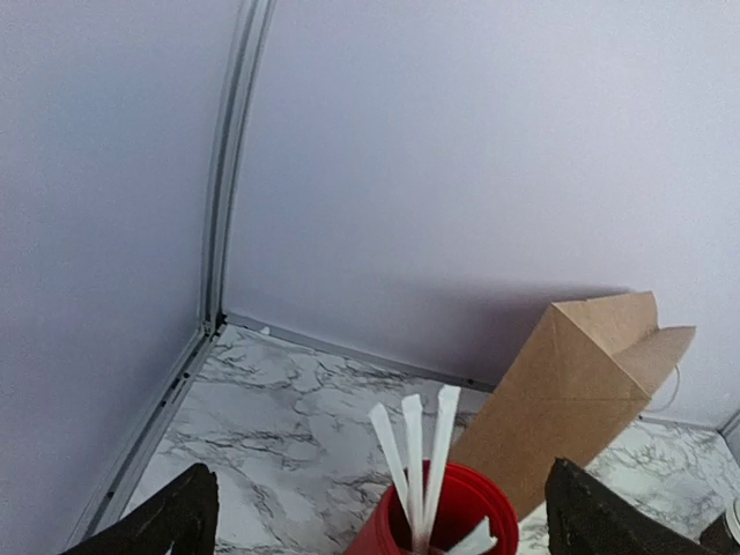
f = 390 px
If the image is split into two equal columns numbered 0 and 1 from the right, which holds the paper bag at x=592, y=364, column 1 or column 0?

column 0

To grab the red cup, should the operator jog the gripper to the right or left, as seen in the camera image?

right

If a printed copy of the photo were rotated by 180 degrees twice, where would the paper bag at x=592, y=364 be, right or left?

right

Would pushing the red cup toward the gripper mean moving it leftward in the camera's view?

yes

